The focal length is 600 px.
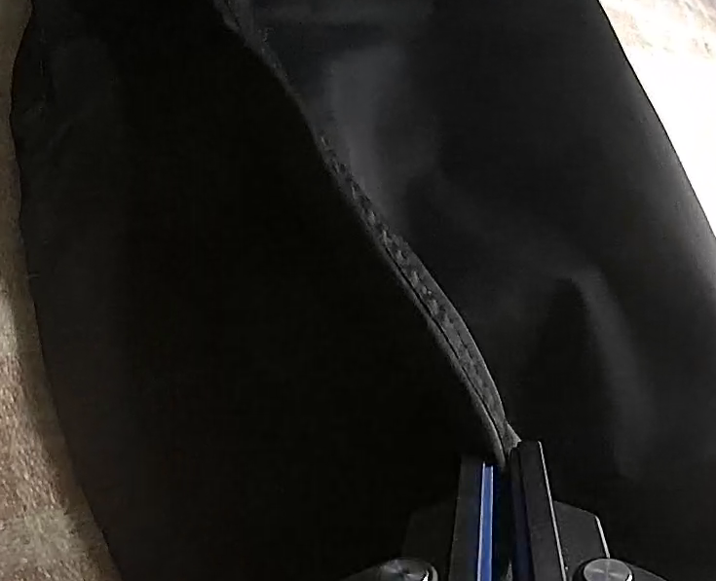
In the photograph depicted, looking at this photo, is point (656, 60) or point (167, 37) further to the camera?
point (656, 60)

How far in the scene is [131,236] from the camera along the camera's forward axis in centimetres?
13.9

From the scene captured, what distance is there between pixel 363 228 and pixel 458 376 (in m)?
0.04

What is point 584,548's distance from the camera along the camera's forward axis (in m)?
0.08

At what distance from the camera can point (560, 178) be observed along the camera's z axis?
0.18 meters

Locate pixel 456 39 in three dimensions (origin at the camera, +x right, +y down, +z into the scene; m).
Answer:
(0.032, -0.090, 0.200)

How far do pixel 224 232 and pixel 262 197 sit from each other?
0.040 feet

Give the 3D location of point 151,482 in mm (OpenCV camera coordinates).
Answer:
(-49, 43, 128)

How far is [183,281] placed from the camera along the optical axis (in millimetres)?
139

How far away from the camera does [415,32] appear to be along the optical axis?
19.9cm

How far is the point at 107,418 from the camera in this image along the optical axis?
12.9cm

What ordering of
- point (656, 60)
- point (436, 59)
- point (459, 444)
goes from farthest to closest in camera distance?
point (656, 60), point (436, 59), point (459, 444)

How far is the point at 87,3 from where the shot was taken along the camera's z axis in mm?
147

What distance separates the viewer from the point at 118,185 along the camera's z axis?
141mm

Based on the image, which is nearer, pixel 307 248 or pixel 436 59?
pixel 307 248

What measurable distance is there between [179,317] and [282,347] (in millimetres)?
26

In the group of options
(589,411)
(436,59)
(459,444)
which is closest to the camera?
(459,444)

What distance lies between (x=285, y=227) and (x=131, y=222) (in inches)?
1.56

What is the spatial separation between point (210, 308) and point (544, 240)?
0.10 m

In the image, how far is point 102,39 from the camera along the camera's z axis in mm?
147

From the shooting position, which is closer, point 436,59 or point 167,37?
point 167,37

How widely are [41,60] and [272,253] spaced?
0.09 metres

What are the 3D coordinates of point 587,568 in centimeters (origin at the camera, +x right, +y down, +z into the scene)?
(3.0, 3.9, 7.2)
